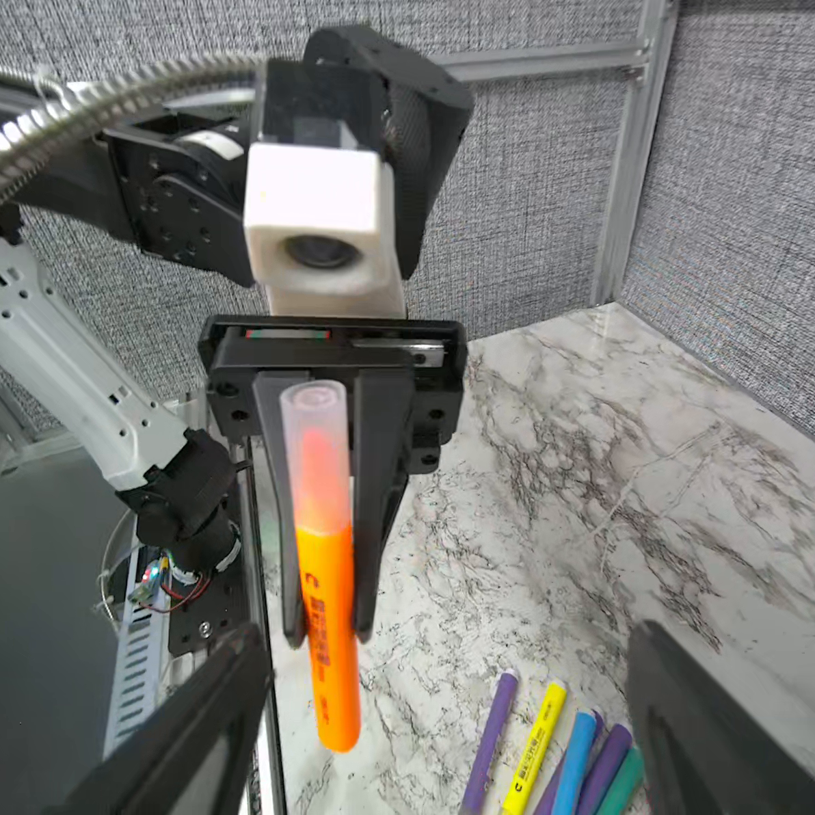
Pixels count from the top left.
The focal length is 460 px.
Would the tool's pointing direction hit within 20 millimetres of the orange pen? Reply YES or NO. -> NO.
With 50 millimetres more along my pointing direction, would I still be short of the orange pen? Reply YES or NO. -> NO.
